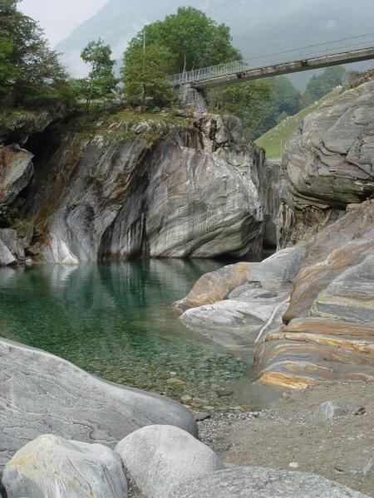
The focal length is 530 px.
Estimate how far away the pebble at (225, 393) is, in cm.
1132.0
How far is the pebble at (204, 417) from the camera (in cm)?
978.1
